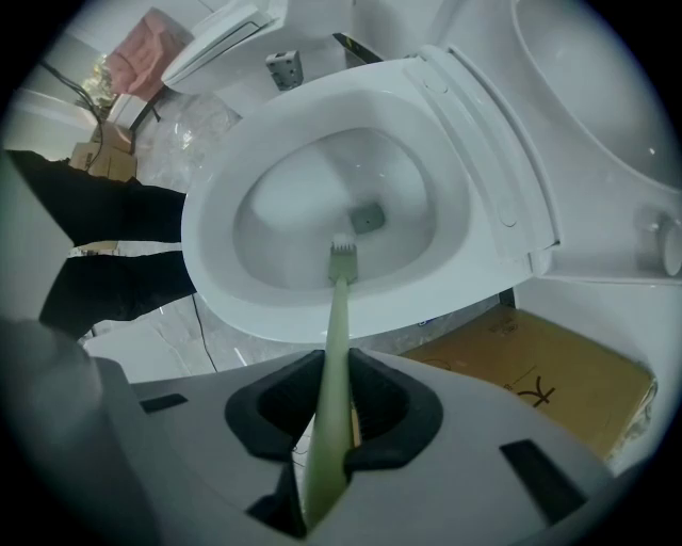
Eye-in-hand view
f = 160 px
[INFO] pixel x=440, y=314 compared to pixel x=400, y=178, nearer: Pixel x=440, y=314
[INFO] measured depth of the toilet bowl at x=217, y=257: 0.211 m
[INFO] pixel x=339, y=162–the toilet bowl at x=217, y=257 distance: 0.285 m
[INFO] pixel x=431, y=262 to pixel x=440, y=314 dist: 0.060 m
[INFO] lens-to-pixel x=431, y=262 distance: 0.174 m
